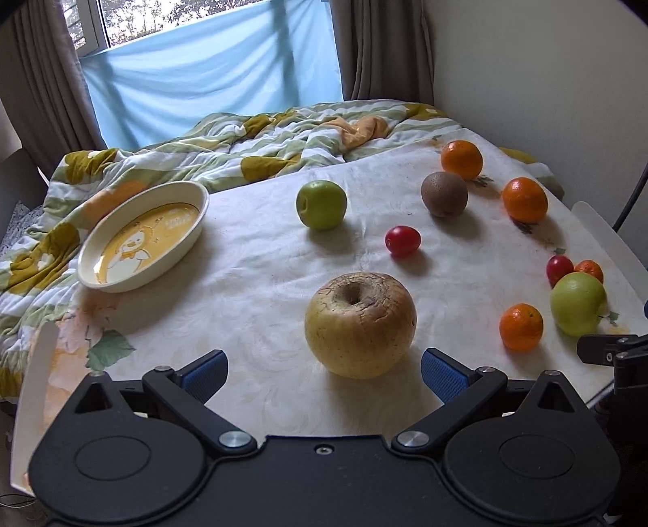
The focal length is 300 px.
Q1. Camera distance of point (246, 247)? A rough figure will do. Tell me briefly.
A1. Point (246, 247) has a depth from the camera of 0.31 metres.

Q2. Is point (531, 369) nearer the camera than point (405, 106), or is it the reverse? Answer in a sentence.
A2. Out of point (531, 369) and point (405, 106), closest to the camera is point (531, 369).

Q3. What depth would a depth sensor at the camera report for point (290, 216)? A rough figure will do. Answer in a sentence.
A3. Relative to the camera, point (290, 216) sits at a depth of 0.33 metres.

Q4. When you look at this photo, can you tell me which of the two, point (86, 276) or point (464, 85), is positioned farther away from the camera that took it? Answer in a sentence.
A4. Comparing point (86, 276) with point (464, 85), the object at greater depth is point (464, 85).

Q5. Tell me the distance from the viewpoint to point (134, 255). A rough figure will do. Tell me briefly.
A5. The camera depth at point (134, 255) is 0.32 metres.

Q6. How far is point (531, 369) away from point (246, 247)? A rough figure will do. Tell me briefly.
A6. The distance from point (531, 369) to point (246, 247) is 0.28 metres.

